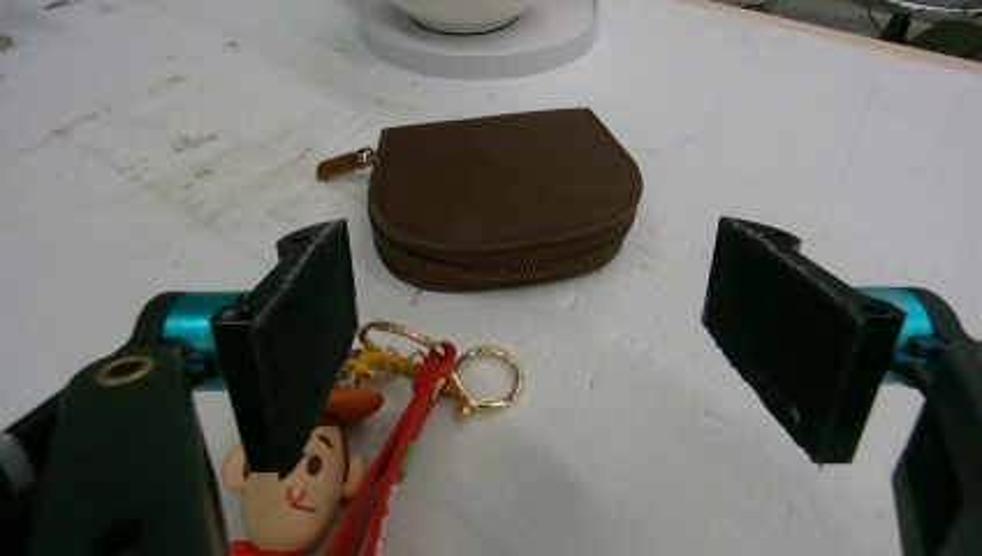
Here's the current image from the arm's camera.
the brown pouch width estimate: 0.10 m
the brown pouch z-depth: 0.19 m
